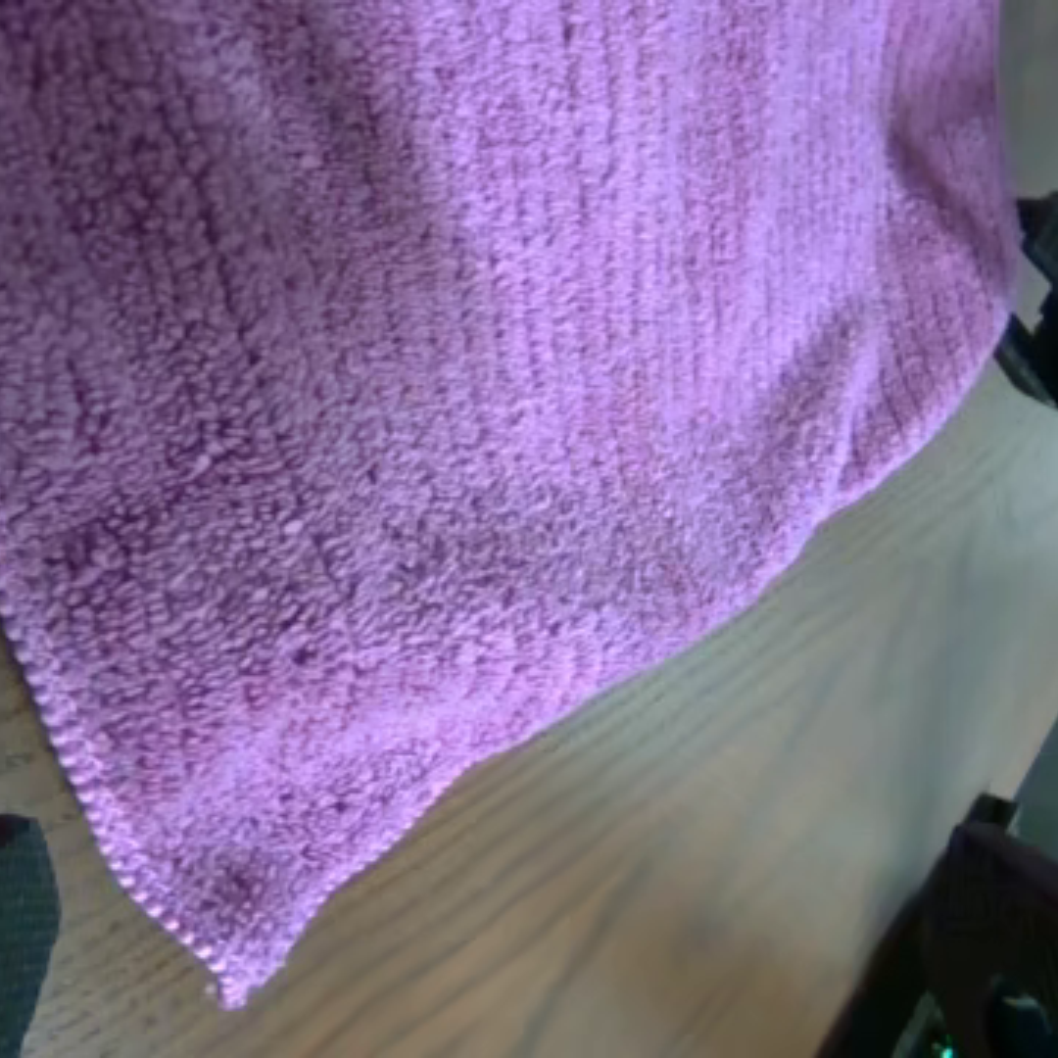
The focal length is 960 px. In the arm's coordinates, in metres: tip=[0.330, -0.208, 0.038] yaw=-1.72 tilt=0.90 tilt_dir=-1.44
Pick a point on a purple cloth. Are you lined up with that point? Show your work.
Purple cloth: pixel (439, 307)
Where the gripper would land, going straight down: (225, 746)
Offset right in the picture ≈ 0.043 m
Offset up in the picture ≈ 0.054 m
Picture right, in the arm's axes = (cos(yaw), sin(yaw)) = (cos(-1.72), sin(-1.72)) = (-0.149, -0.989)
Picture up, in the arm's axes = (-sin(yaw), cos(yaw)) = (0.989, -0.149)
Move = offset right × picture right + offset up × picture up = 0.043 × (-0.149, -0.989) + 0.054 × (0.989, -0.149) = (0.047, -0.051) m
Goal = tip + move = (0.330, -0.208) + (0.047, -0.051) = (0.377, -0.259) m
Length of the move = √(0.047² + (-0.051)²) = 0.069 m
Lined up (within 0.02 m)? 0.069 ≥ 0.02, so no
